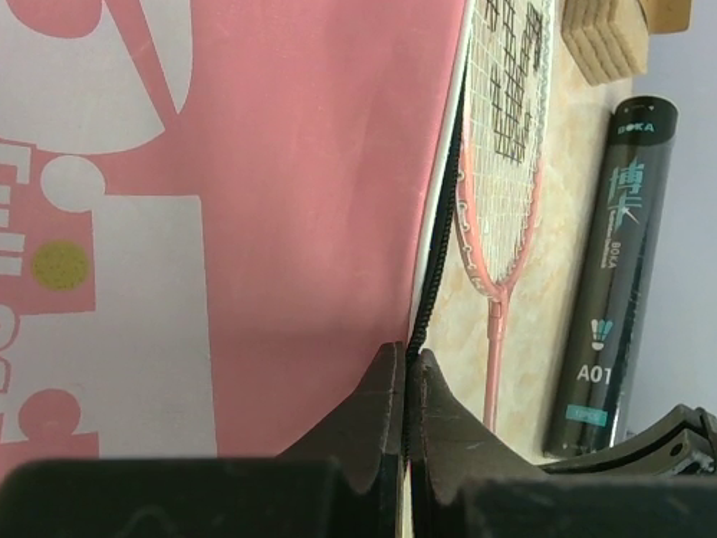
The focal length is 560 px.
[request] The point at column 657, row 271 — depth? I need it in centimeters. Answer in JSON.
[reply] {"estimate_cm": 73.8}
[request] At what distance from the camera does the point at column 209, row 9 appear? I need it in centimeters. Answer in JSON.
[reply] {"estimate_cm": 16.5}
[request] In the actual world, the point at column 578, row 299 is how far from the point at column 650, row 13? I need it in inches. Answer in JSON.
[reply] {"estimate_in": 11.2}
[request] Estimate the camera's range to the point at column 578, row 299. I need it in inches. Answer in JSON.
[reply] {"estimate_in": 21.6}
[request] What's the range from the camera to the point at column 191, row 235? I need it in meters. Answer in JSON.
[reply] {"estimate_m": 0.162}
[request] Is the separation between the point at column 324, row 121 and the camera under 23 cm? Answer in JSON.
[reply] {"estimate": true}
